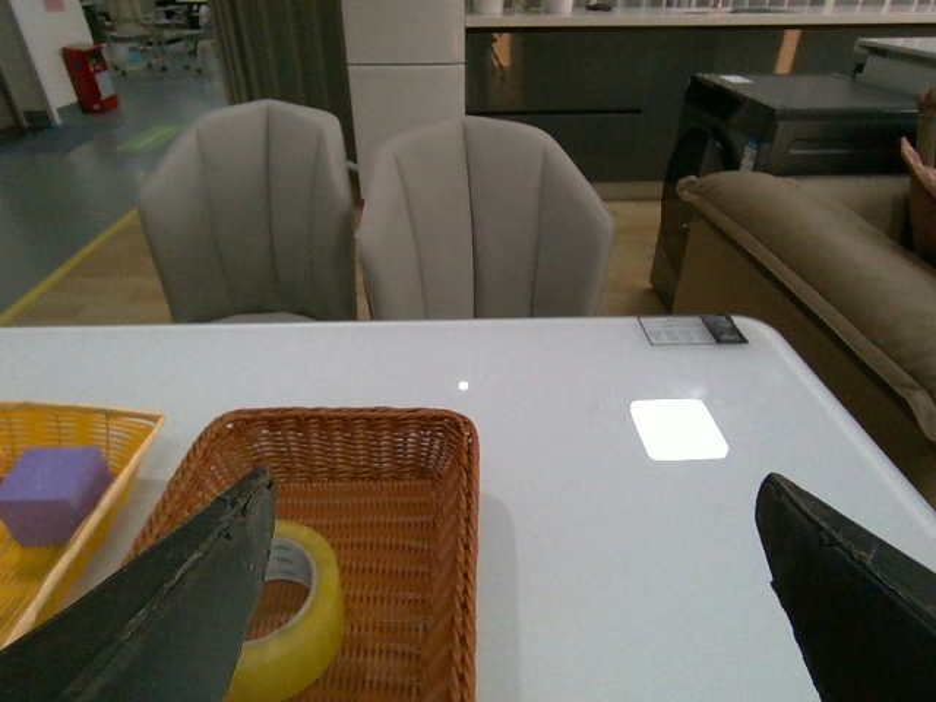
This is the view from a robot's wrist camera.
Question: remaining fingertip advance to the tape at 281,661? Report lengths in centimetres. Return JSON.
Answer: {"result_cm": 13.7}

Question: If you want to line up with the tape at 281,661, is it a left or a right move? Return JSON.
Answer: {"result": "left"}

